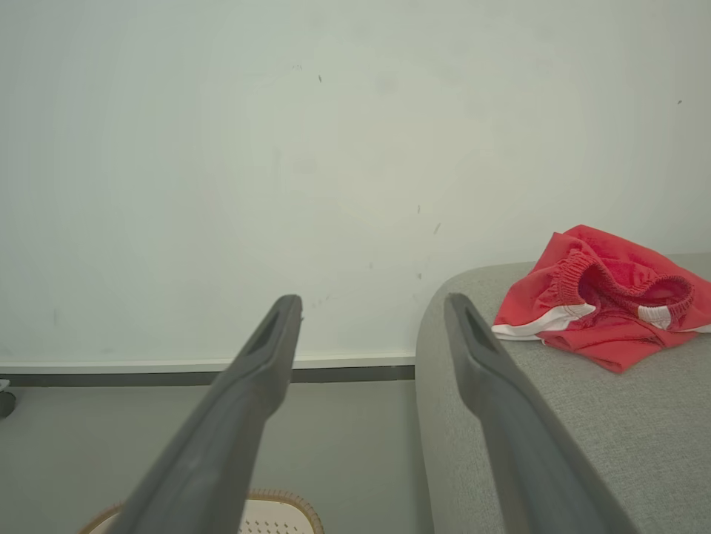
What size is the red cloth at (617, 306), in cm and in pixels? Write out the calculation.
Physical span ≈ 15.3 cm
Opposite edges: (525, 276), (698, 332)
Span in pixels = √((698 - 525)² + (332 - 276)²) = 182 px
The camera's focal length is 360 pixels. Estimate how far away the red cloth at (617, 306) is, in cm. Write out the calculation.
Depth = focal length × physical span / span in pixels = 360 × 15.3 / 182 = 30.3 cm
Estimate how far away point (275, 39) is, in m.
0.51
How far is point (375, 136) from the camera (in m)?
0.57
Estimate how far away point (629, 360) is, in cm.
29.8
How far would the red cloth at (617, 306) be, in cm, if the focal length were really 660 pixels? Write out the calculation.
Depth = focal length × physical span / span in pixels = 660 × 15.3 / 182 = 55.5 cm
